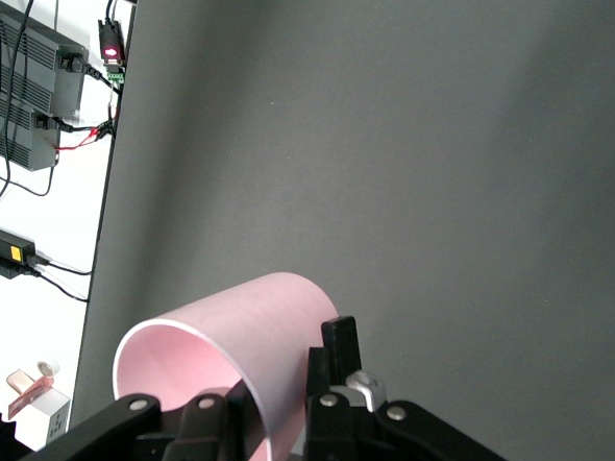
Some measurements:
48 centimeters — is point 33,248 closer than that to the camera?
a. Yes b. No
b
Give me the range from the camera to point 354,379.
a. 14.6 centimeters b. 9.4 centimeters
a
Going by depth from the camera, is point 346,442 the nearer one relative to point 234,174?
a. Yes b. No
a
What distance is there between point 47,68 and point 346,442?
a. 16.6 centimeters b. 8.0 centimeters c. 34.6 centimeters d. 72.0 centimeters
d
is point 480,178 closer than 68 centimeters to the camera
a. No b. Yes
b
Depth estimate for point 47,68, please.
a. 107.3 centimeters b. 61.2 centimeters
b
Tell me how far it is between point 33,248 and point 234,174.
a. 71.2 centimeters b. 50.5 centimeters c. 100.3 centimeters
b
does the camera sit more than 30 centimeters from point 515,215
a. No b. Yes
b
